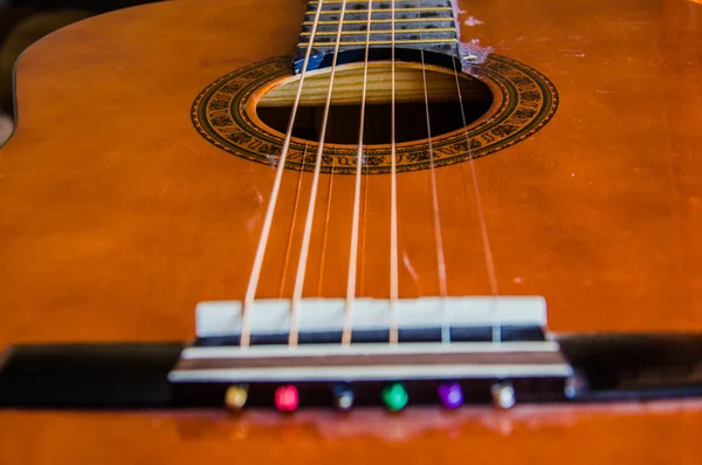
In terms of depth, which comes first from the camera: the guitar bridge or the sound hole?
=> The guitar bridge
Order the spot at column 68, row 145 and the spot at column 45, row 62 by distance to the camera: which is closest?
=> The spot at column 68, row 145
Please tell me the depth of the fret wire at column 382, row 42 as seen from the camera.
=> 429 millimeters
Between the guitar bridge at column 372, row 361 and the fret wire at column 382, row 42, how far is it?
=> 202 millimeters
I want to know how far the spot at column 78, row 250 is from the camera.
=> 310 millimeters
